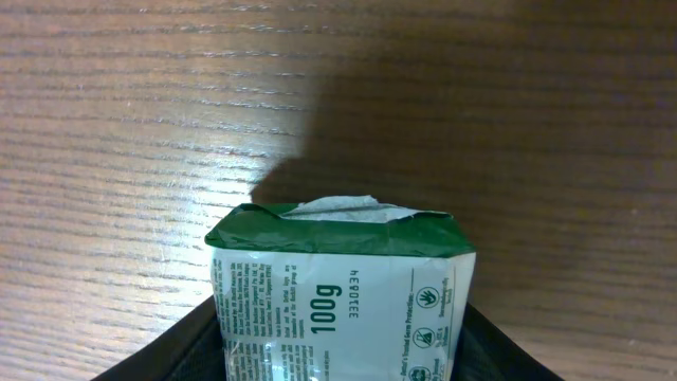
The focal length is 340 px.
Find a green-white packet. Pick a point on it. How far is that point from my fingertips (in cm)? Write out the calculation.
Where the fingertips would meet: pixel (334, 315), depth ≈ 9.5 cm
Green-white packet: pixel (342, 270), depth ≈ 6.6 cm
Forward = object depth - fingertip depth = 6.6 - 9.5 = -2.9 cm
Right of the fingertips ≈ 0.2 cm
Down from the fingertips ≈ -1.9 cm
Straight-line distance = √(forward² + right² + down²) = √((-2.9)² + 0.2² + (-1.9)²) = 3.5 cm
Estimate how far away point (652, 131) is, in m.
0.077
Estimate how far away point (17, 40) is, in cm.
8.8
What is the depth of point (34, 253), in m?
0.109
